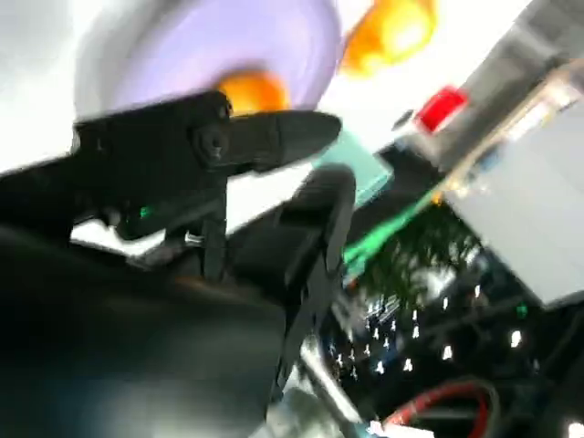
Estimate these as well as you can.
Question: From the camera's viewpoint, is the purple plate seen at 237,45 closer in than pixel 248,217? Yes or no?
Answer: Yes.

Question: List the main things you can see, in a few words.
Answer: Black gripper, purple dish, orange objects, red object, teal object

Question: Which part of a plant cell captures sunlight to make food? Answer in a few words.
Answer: The chloroplast

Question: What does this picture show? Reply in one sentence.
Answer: A blurry, tilted view shows a black gripper over a white surface with a round purple dish, orange objects and a few other colourful items, with a dark, cluttered background.

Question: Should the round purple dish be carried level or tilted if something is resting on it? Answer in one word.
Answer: Level

